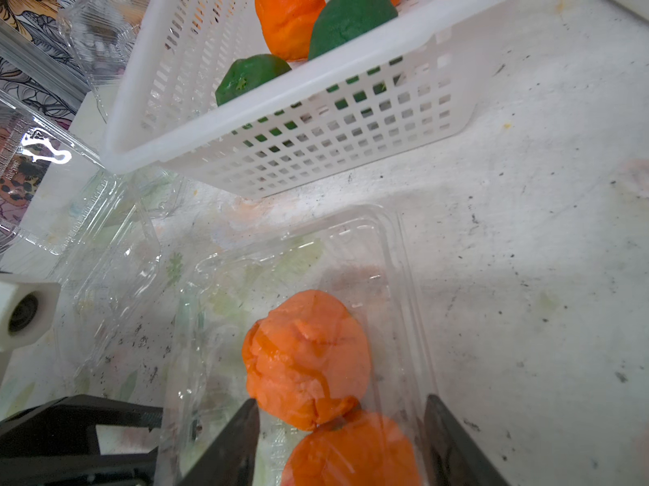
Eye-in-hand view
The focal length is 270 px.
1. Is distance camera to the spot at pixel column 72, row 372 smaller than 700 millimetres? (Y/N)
Y
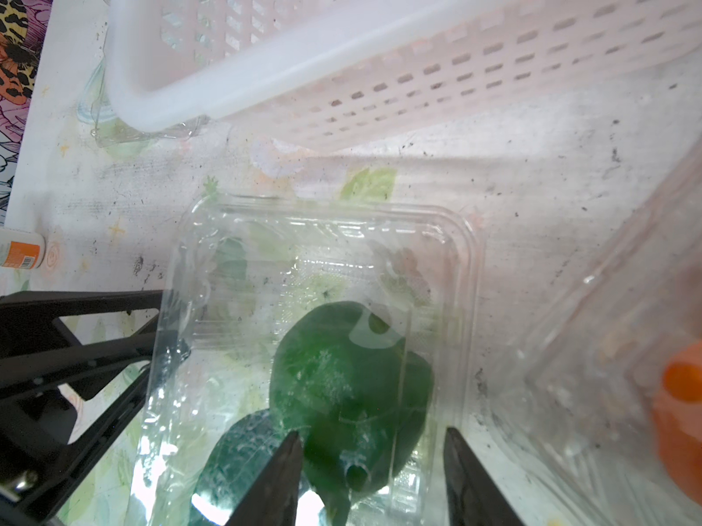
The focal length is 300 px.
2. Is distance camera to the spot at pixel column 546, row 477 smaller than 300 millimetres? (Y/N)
Y
